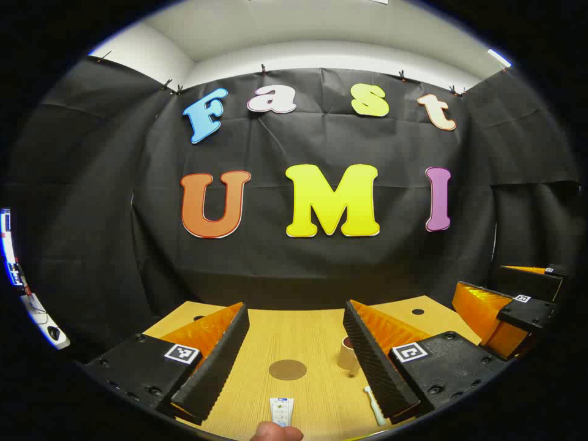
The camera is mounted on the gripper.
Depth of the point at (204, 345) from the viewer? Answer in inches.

I'd say 3.0 inches.

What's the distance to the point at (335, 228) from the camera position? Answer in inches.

Around 26.8 inches.

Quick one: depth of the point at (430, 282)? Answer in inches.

Roughly 25.3 inches from the viewpoint.

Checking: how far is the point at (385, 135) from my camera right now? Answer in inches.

27.2 inches or so.

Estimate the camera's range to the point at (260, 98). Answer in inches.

28.9 inches.

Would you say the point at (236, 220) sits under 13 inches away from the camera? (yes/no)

no

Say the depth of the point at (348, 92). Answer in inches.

Roughly 27.7 inches.

